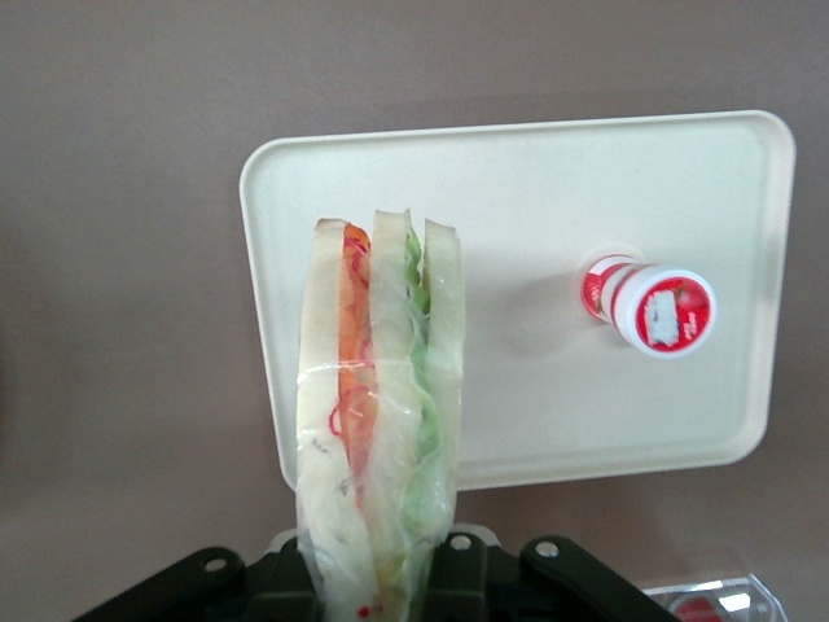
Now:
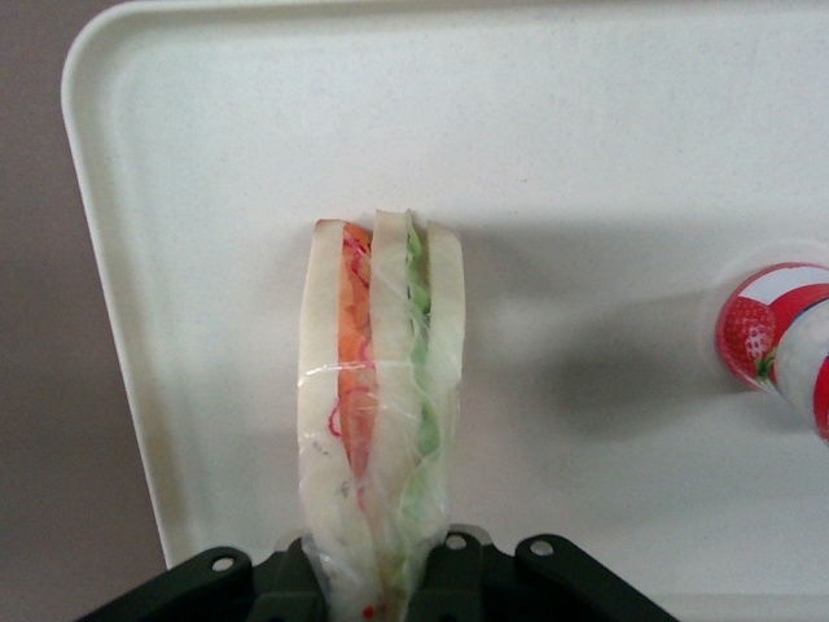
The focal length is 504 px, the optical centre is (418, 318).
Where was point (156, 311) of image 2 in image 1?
[276, 296]
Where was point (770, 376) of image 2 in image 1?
[600, 308]
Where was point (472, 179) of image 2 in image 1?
[448, 217]
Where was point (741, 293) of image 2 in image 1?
[590, 270]
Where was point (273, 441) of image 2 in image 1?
hidden
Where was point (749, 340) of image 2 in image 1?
[592, 293]
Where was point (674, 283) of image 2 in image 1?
[555, 267]
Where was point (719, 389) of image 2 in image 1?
[586, 324]
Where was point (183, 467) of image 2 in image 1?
[287, 389]
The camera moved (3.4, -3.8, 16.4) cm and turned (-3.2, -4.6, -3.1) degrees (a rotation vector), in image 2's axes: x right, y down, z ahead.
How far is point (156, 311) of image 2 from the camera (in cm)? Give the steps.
Same point in image 1: (276, 296)
Lens distortion: small
Corrected for the turn = (276, 296) rotated by (3.2, 4.6, 3.1) degrees = (320, 262)
Disparity in x = 320 - 156 = 164 px
Pixels from centre = 320 - 418 = -98 px
Depth = (focal length * move right - pixels from centre * move ahead) / disparity = (504 * 3.4 - (-98) * 16.4) / 164 = (1713.6 - (-1607.2)) / 164 = 3320.8 / 164 = 20.2 cm
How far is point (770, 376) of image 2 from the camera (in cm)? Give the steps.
Same point in image 1: (600, 308)
Lens distortion: small
Corrected for the turn = (600, 308) rotated by (3.2, 4.6, 3.1) degrees = (649, 290)
Disparity in x = 649 - 770 = -121 px
Pixels from centre = 649 - 418 = 231 px
Depth = (focal length * move right - pixels from centre * move ahead) / disparity = (504 * 3.4 - 231 * 16.4) / (-121) = (1713.6 - 3788.4) / (-121) = -2074.8 / (-121) = 17.1 cm
